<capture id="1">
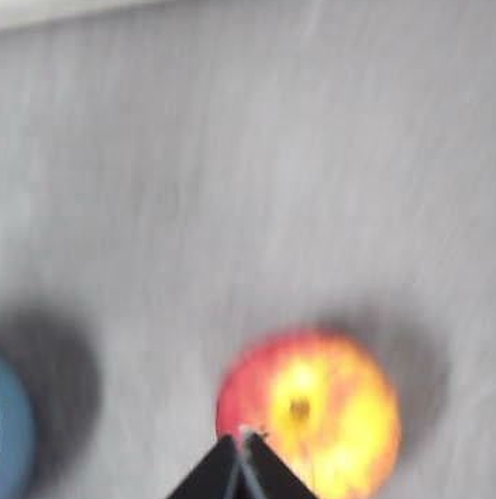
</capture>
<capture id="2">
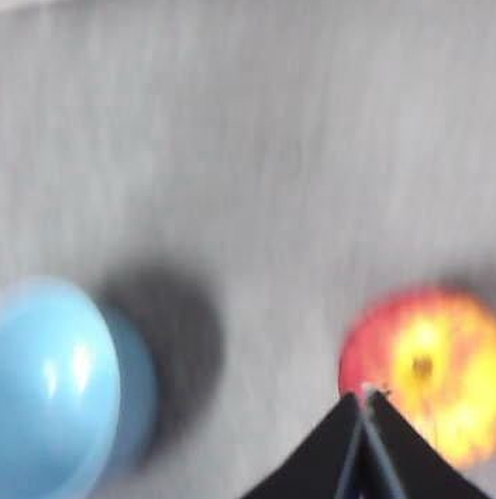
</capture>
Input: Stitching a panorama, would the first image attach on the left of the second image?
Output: no
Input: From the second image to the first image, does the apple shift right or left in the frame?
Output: left
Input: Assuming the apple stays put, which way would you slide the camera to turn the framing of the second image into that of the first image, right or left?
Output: right
